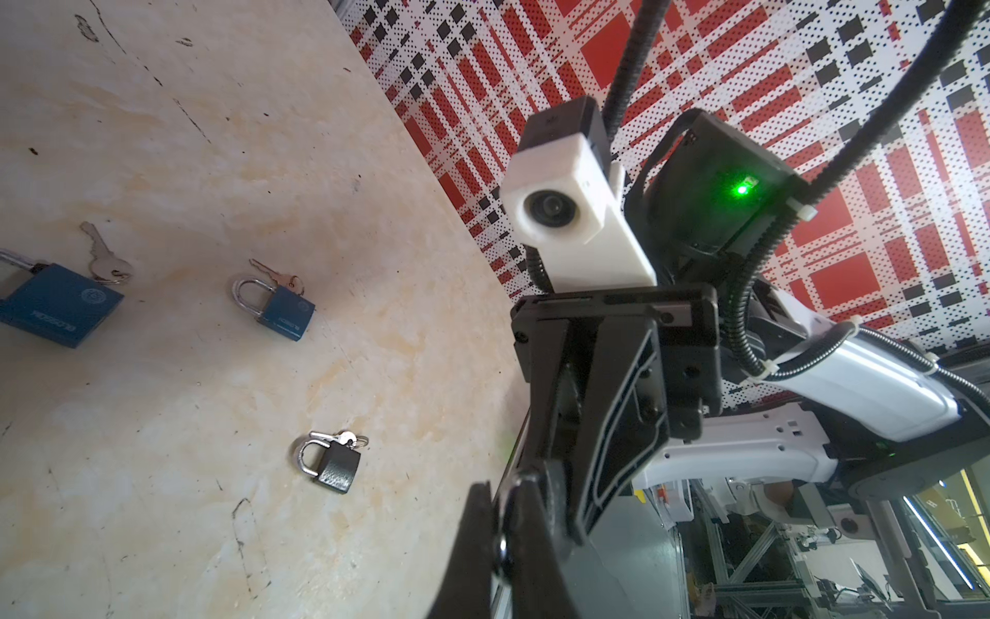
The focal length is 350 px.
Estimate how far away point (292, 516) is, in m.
0.26
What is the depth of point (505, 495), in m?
0.09
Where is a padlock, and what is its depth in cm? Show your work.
Pixel: (286, 314)
Opposite edges: (260, 323), (280, 286)
Size in pixels = √((280 − 260)² + (323 − 286)²) = 42 px
Physical size ≈ 3.4 cm
Distance = focal length × physical size ÷ size in pixels = 350 × 3.4 ÷ 42 = 28.3 cm
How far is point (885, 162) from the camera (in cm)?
48.4
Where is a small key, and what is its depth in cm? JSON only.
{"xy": [111, 269], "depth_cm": 23.2}
